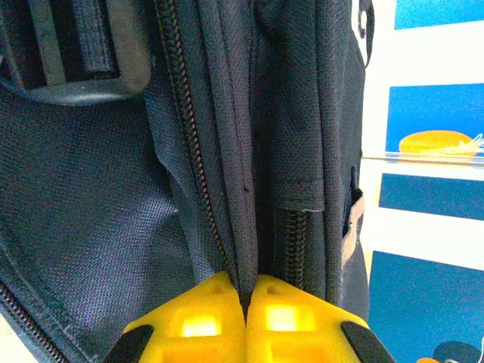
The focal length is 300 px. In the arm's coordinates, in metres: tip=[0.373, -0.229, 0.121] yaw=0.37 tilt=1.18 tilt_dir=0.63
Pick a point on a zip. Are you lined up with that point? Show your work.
Zip: pixel (16, 309)
Going straight down, the gripper lands at: (142, 266)
Error right in the picture ≈ -0.037 m
Error up in the picture ≈ 0.002 m
Picture right, in the arm's axes = (cos(yaw), sin(yaw)) = (cos(0.37), sin(0.37)) = (0.932, 0.362)
Picture up, in the arm's axes = (-sin(yaw), cos(yaw)) = (-0.362, 0.932)
Move = error right · picture right + error up · picture up = -0.037 · (0.932, 0.362) + 0.002 · (-0.362, 0.932) = (-0.035, -0.012) m
Target = tip + move = (0.373, -0.229) + (-0.035, -0.012) = (0.338, -0.241) m
Distance to move = √((-0.035)² + (-0.012)²) = 0.037 m
Lined up (within 0.02 m)? 0.037 ≥ 0.02, so no
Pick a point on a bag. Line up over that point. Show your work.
Bag: pixel (180, 135)
Going straight down, the gripper lands at: (142, 266)
Error right in the picture ≈ -0.008 m, after correcting for the viewing angle (in raw pixels, the point is right of the landing spot)
Error up in the picture ≈ 0.049 m
Picture right, in the arm's axes = (cos(yaw), sin(yaw)) = (cos(0.37), sin(0.37)) = (0.932, 0.362)
Picture up, in the arm's axes = (-sin(yaw), cos(yaw)) = (-0.362, 0.932)
Move = error right · picture right + error up · picture up = -0.008 · (0.932, 0.362) + 0.049 · (-0.362, 0.932) = (-0.025, 0.043) m
Target = tip + move = (0.373, -0.229) + (-0.025, 0.043) = (0.348, -0.186) m
Distance to move = √((-0.025)² + 0.043²) = 0.050 m
Already lined up (within 0.02 m)? 0.050 ≥ 0.02, so no
